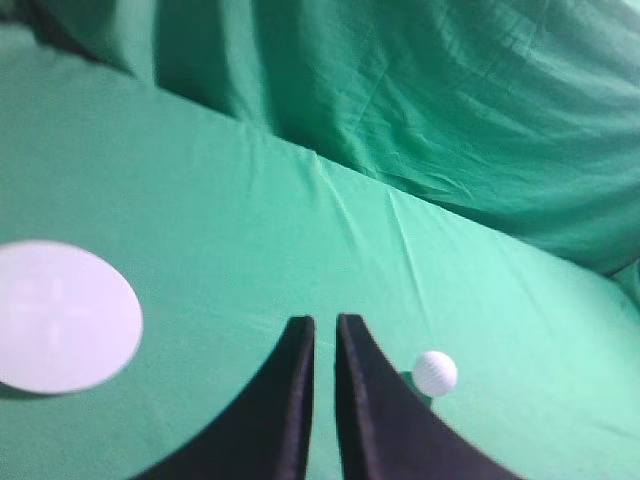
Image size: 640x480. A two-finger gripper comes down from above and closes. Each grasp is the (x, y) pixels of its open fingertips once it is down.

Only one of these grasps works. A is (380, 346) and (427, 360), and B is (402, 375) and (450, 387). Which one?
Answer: B

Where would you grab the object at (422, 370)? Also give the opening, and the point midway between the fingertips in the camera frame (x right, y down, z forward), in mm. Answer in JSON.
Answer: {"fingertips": [[402, 355], [450, 407]], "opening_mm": 61, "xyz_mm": [98, 146, 461]}

